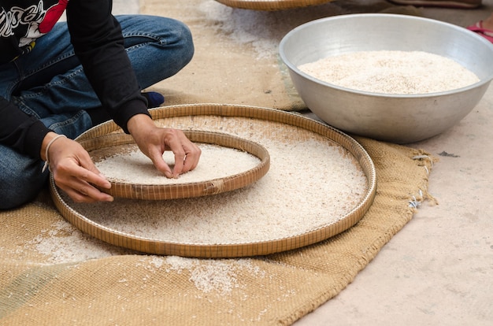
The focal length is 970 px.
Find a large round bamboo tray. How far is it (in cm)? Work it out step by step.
Pixel: (241, 246)
Opposite edges: (59, 210), (376, 172)
Size in the image = √((376 - 59)² + (210 - 172)²) = 319 px
Physical size ≈ 73.0 cm
Distance from the camera = focal length · physical size / size in the image = 970 · 73.0 / 319 = 222.0 cm
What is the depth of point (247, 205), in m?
2.28
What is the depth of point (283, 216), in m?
2.26
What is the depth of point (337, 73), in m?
2.78
